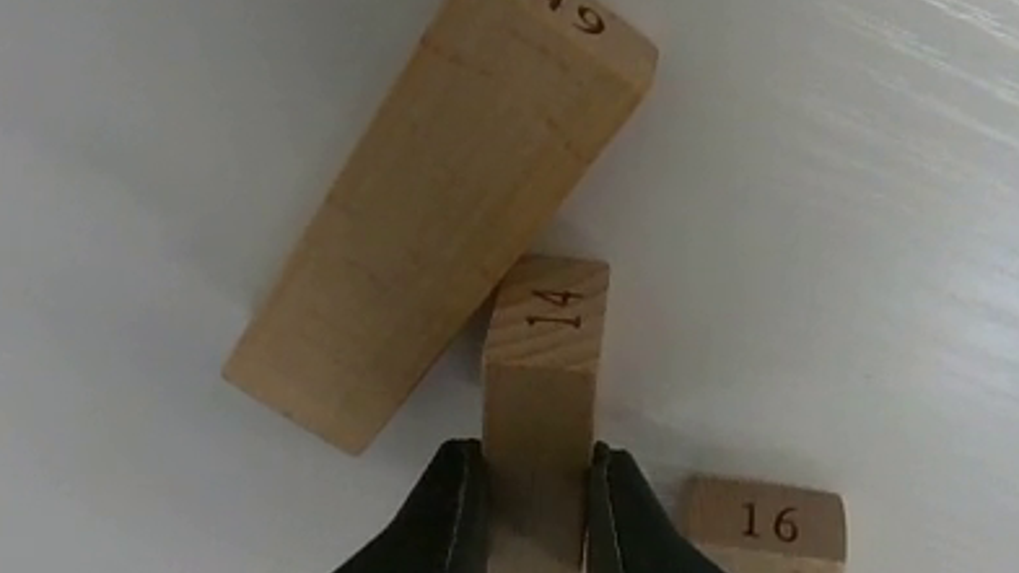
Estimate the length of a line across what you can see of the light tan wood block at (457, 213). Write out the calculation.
Physical size ≈ 2.4 cm
Edges: (353, 151), (522, 252)
Size in the image = √((522 - 353)² + (252 - 151)²) = 197 px
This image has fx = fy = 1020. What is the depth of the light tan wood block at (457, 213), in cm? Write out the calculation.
Distance = focal length × physical size / size in the image = 1020 × 2.4 / 197 = 12.4 cm
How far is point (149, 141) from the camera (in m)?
0.145
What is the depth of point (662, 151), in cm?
13.2
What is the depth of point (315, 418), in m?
0.151
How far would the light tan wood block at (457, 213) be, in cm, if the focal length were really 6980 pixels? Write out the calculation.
Distance = focal length × physical size / size in the image = 6980 × 2.4 / 197 = 85.0 cm
